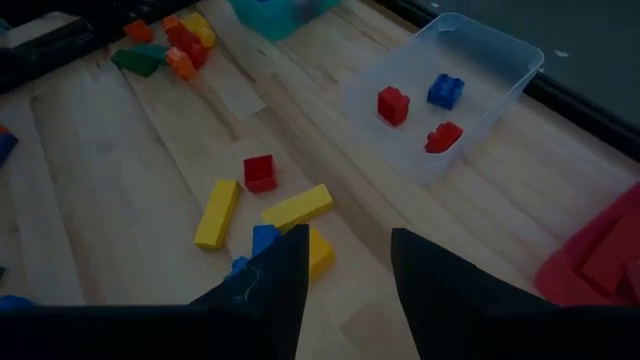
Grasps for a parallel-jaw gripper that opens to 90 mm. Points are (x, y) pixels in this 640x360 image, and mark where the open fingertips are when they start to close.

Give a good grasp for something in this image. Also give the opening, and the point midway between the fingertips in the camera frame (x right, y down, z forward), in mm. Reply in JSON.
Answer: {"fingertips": [[239, 182], [287, 172]], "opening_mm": 54, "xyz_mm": [-66, -4, 361]}

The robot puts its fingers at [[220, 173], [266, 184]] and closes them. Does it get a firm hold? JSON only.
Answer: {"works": false, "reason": "slips"}

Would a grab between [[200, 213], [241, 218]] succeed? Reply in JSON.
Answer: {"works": true}

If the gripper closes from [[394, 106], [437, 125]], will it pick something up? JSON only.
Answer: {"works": false, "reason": "misses"}

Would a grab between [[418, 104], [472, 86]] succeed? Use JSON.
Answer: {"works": false, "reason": "blocked"}

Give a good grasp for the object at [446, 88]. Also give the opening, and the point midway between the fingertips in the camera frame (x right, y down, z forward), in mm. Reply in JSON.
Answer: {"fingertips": [[423, 87], [466, 104]], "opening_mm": 56, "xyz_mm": [148, -104, 395]}

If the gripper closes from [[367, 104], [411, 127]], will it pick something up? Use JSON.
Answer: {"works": true}

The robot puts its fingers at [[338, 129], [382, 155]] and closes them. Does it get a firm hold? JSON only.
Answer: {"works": false, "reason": "misses"}

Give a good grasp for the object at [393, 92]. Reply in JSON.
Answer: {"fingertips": [[366, 108], [418, 116]]}

